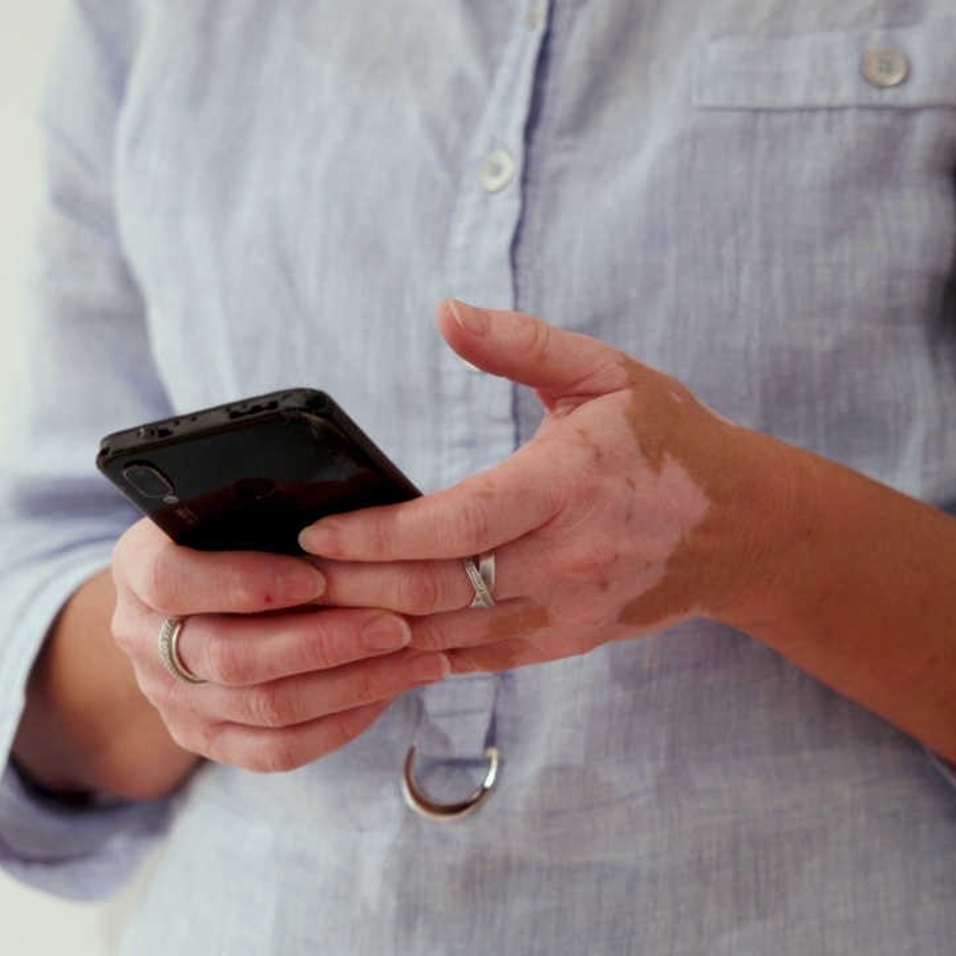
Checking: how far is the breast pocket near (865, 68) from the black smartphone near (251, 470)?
26.7 cm
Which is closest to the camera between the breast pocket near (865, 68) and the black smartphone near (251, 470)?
the black smartphone
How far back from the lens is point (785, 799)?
54.0 cm
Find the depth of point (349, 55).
60.9 cm
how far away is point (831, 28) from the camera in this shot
55.8 cm
